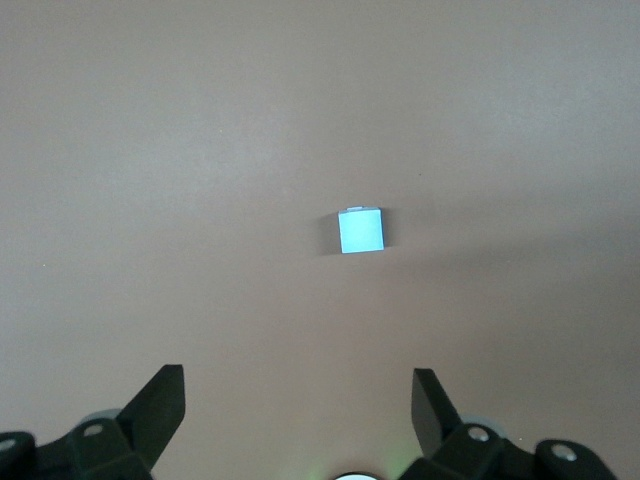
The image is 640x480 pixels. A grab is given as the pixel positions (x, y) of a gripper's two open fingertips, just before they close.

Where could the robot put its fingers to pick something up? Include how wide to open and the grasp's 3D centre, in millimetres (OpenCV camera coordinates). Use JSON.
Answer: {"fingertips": [[333, 232], [386, 225]], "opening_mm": 81, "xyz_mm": [56, -23, 597]}

